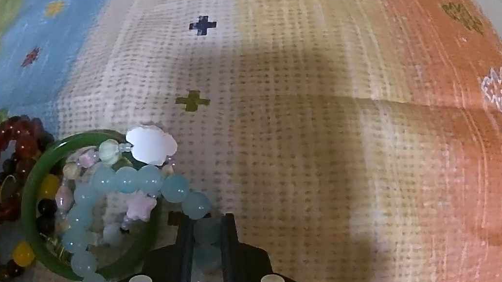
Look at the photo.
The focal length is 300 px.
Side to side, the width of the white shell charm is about 0.9 inches.
